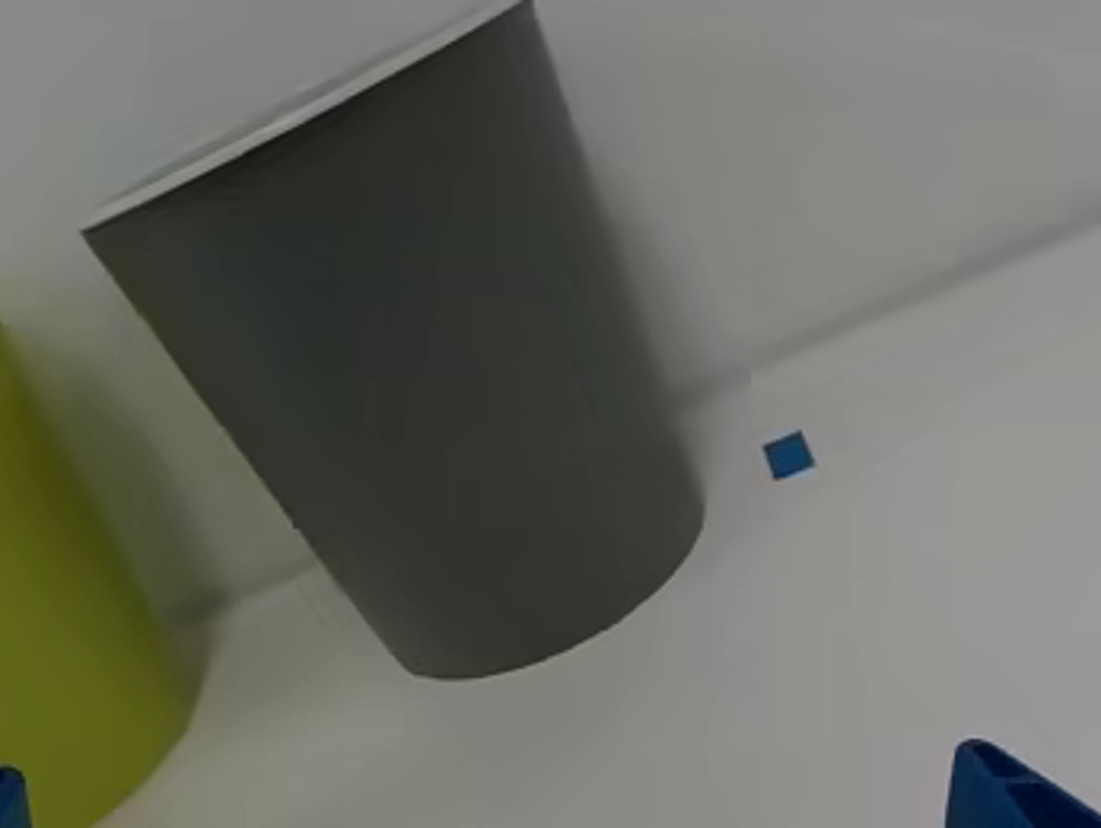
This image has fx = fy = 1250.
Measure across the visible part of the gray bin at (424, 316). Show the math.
Real size ≈ 16.0 cm
Opposite edges: (254, 464), (621, 280)
Size in the image = √((621 - 254)² + (464 - 280)²) = 411 px
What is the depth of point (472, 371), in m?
0.447
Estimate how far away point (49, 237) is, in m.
0.612
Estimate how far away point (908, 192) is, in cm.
61.4
